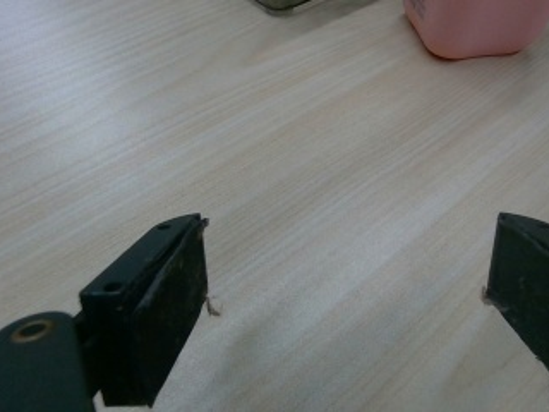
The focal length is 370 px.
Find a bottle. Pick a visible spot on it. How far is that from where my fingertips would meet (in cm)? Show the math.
Where the fingertips would meet: at (351, 230), depth ≈ 11.4 cm
Bottle: at (467, 30), depth ≈ 19.8 cm
Forward = object depth − fingertip depth = 19.8 − 11.4 = 8.4 cm
Right of the fingertips ≈ 6.9 cm
Down from the fingertips ≈ -10.1 cm
Straight-line distance = √(forward² + right² + down²) = √(8.4² + 6.9² + (-10.1)²) = 14.8 cm
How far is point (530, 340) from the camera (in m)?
0.082
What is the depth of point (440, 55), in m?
0.222
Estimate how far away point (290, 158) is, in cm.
17.0
